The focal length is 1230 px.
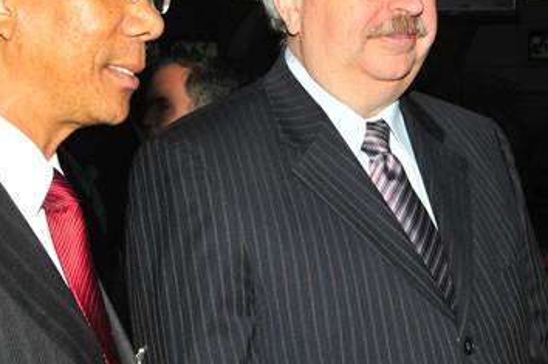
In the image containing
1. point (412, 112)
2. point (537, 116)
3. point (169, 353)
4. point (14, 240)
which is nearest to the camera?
point (14, 240)

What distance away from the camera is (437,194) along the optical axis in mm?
2009

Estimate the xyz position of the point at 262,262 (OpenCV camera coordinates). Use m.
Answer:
(-0.02, 0.12, 1.83)

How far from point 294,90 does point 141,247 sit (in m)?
0.36

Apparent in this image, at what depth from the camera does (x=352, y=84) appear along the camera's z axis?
78.0 inches

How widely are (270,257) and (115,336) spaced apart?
335 millimetres

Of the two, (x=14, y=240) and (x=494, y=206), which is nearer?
(x=14, y=240)

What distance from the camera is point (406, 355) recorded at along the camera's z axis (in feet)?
6.00

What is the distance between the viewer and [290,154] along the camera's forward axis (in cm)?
194

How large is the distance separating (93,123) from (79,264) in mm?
182

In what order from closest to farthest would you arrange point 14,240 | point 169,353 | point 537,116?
point 14,240
point 169,353
point 537,116

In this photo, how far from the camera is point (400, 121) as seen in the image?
210 cm

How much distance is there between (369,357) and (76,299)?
518mm

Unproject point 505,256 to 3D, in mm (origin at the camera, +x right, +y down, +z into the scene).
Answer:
(377, 121, 2014)

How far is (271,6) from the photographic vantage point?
2.10m

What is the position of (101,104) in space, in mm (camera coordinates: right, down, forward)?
(-216, -97, 1543)

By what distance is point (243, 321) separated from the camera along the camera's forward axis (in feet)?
5.83

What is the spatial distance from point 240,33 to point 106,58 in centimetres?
1209

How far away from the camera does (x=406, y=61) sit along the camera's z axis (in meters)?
1.95

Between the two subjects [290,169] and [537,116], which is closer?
[290,169]

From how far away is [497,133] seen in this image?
219cm

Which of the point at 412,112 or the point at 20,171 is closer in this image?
the point at 20,171

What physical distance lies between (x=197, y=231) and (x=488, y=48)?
1972 centimetres
